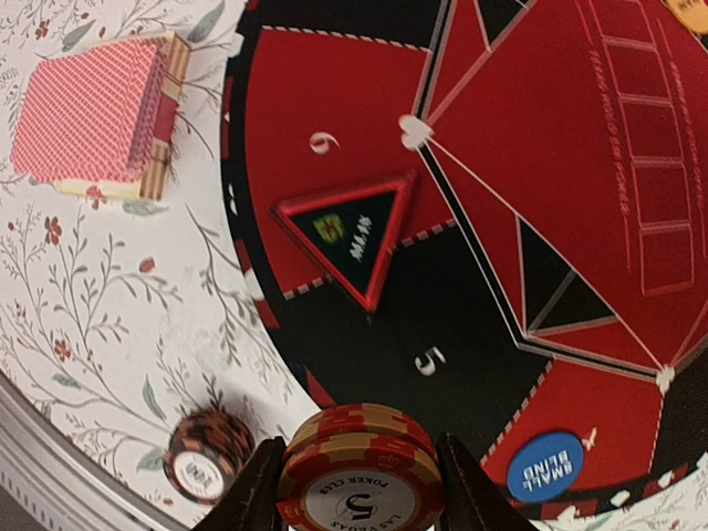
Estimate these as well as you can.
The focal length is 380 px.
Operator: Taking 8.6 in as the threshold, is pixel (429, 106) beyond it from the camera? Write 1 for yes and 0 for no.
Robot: 0
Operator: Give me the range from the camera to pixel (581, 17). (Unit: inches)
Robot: That's 6.3 in.
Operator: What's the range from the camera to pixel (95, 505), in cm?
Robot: Roughly 19.6 cm from the viewpoint.
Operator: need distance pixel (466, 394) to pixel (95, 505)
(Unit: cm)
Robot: Estimated: 27.8 cm.
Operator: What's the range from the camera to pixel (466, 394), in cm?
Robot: Close to 17.5 cm.
